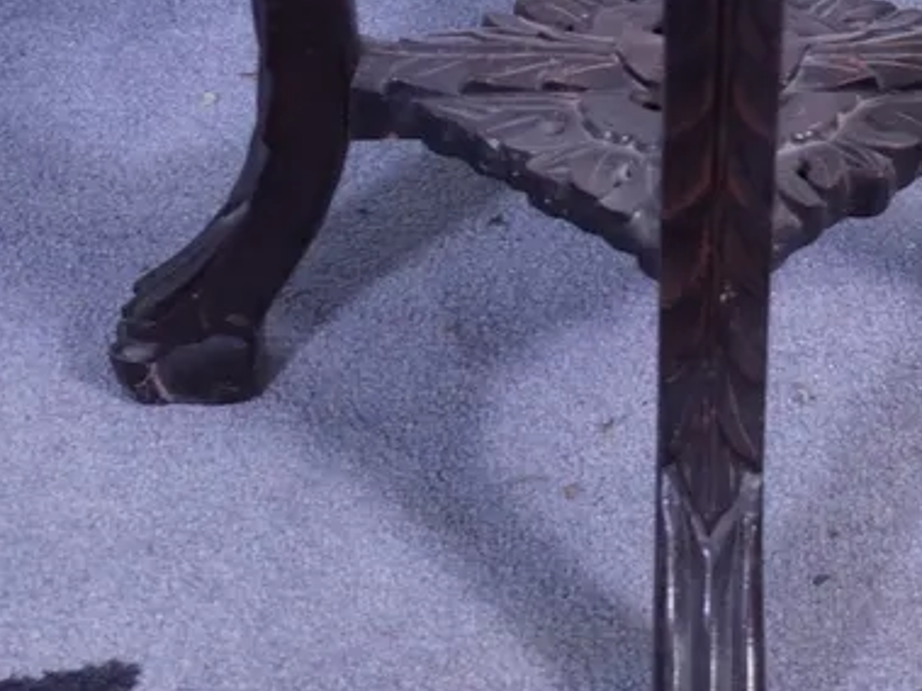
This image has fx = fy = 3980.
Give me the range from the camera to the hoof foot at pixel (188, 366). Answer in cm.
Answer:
126.4 centimeters
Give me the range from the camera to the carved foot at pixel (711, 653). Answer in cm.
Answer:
113.1 centimeters
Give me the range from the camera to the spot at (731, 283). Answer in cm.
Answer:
110.7 centimeters
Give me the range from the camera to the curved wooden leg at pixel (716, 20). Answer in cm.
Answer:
104.4 centimeters
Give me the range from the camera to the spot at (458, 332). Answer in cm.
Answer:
130.2 centimeters
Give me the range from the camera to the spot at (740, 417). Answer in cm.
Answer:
113.3 centimeters
